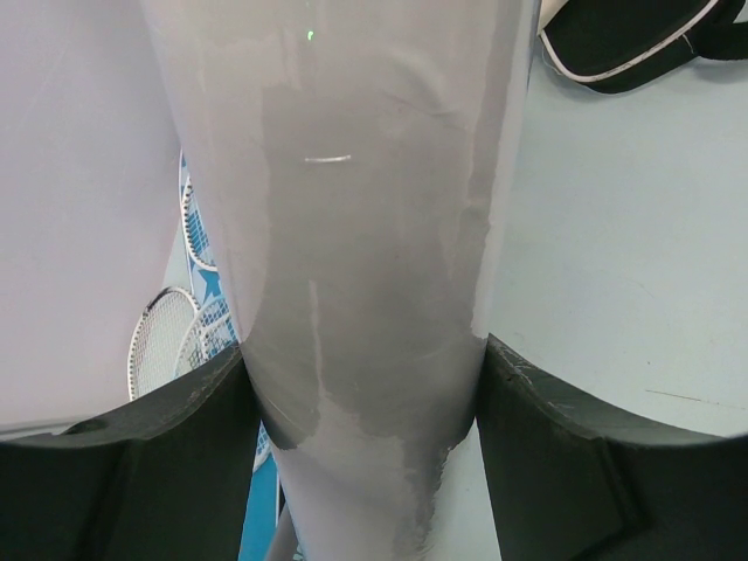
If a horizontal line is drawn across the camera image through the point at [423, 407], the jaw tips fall above it.
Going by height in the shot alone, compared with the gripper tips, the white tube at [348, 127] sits higher.
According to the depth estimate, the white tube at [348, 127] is 67 millimeters from the camera.
